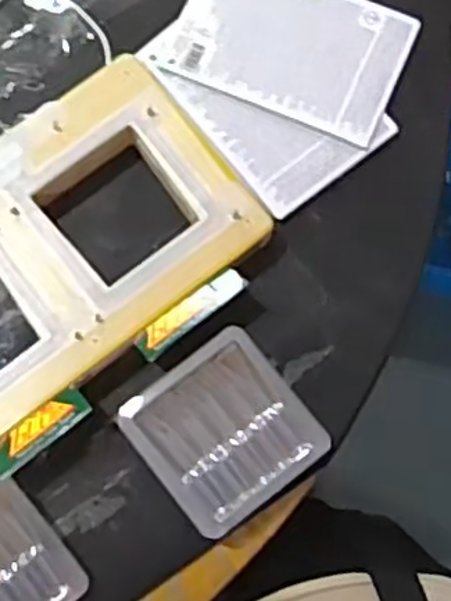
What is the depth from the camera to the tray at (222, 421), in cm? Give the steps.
Edges: (174, 367), (274, 498)
Actual size parallel to the image plane ~ 11.2 cm
Size in the image = sqrt((274 - 174)**2 + (498 - 367)**2) = 165 px
Focal length ~ 810 px
Depth = focal length * actual size / size in the image = 810 * 11.2 / 165 = 55.0 cm
